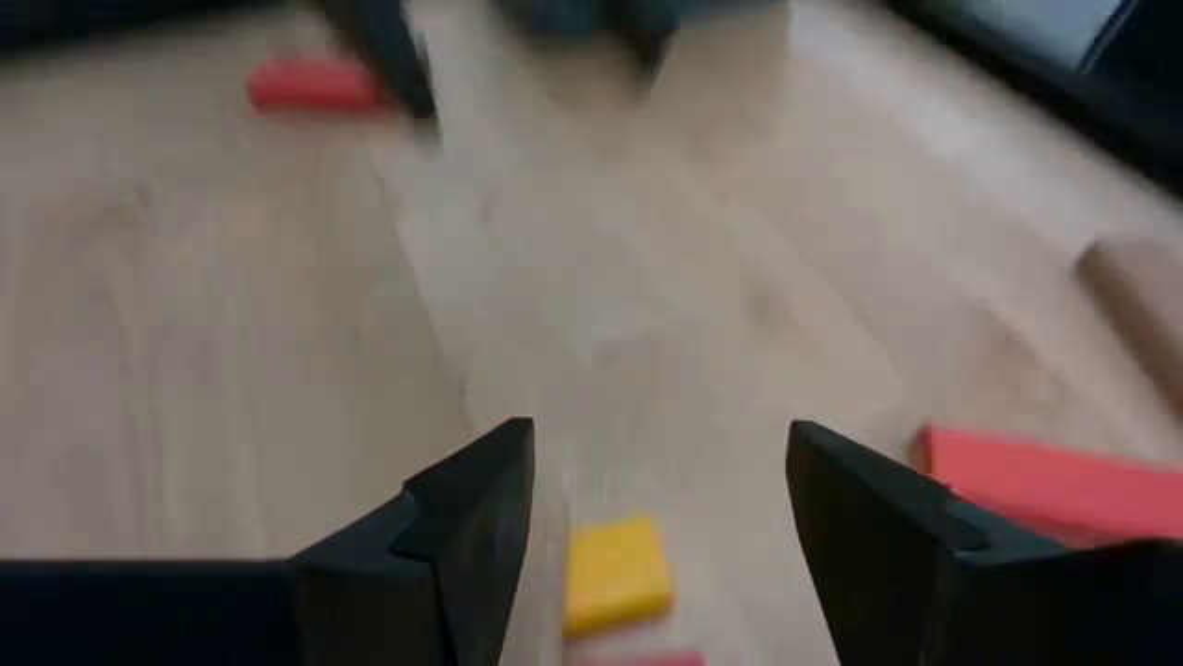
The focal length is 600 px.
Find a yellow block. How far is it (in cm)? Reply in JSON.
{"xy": [618, 570], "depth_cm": 15.3}
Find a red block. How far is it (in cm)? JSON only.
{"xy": [329, 84], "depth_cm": 28.7}
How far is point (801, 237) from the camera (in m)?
0.241
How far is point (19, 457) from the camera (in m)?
0.190
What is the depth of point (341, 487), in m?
0.183
